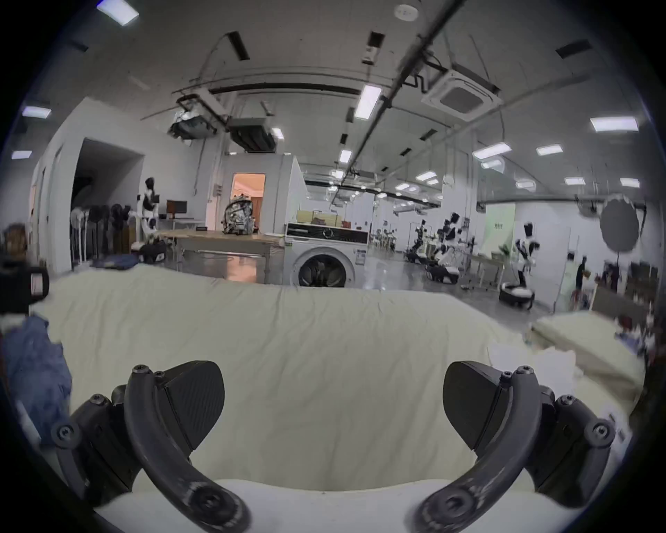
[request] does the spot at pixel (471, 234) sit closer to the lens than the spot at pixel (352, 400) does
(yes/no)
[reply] No.
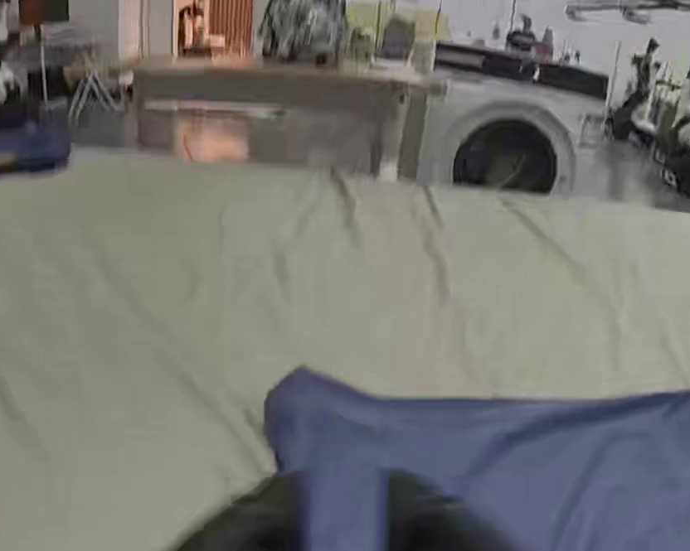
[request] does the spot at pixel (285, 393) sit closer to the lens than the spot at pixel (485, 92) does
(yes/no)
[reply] Yes.
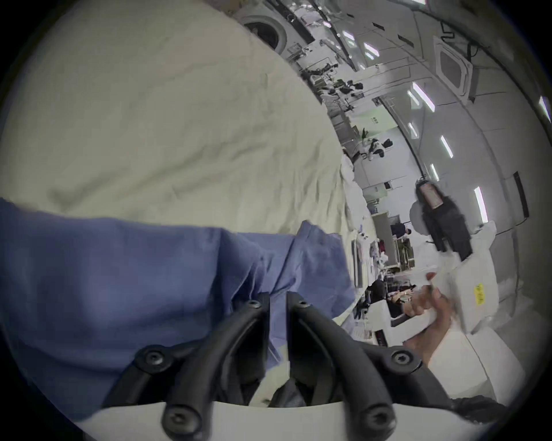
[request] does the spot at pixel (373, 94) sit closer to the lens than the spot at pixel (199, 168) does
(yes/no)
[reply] No.
